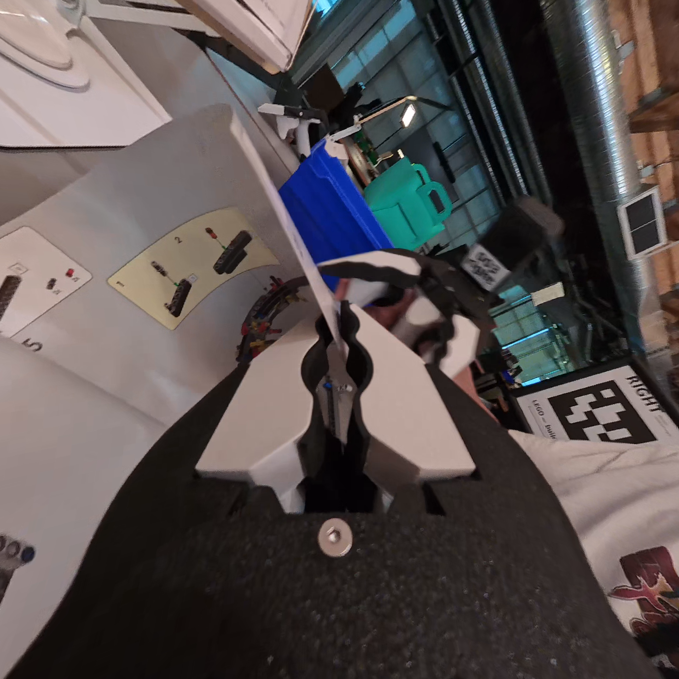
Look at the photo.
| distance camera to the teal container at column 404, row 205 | 1.23 m |
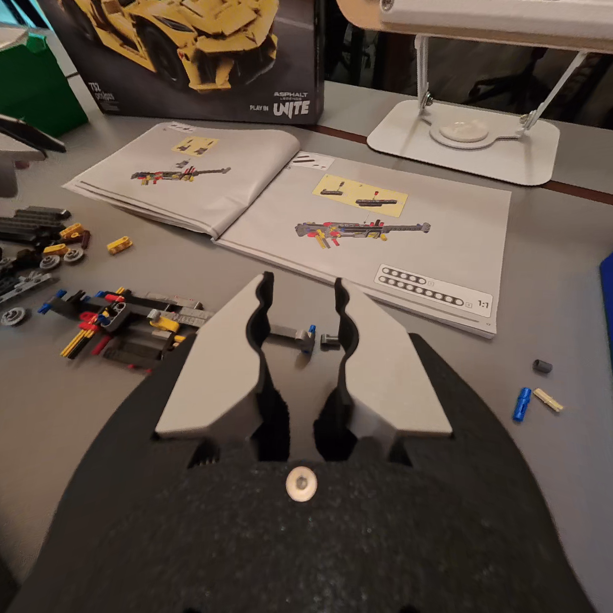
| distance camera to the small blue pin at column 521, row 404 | 0.17 m |
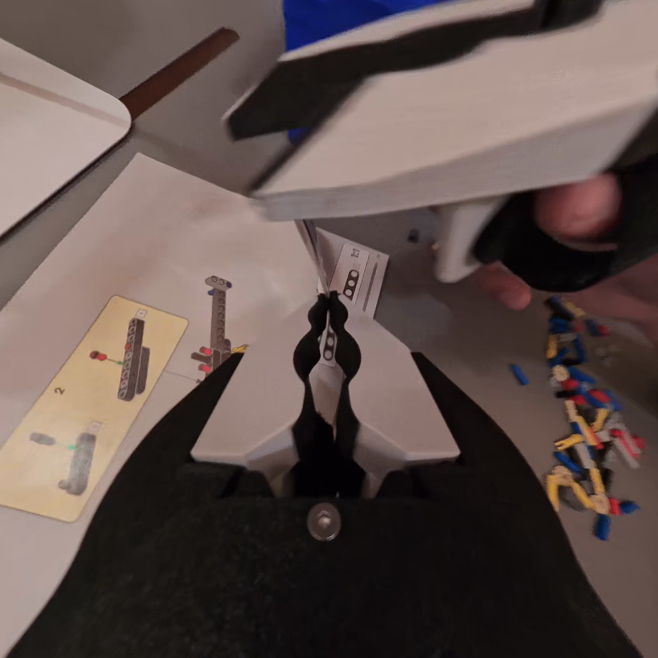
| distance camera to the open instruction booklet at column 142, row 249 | 0.17 m |
